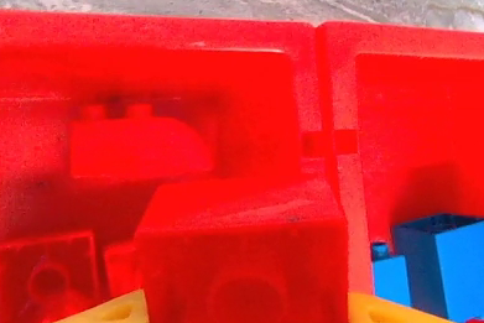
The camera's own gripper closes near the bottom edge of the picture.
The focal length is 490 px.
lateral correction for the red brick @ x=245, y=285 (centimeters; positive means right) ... -0.1
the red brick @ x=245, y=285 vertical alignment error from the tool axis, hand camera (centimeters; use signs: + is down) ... -1.8
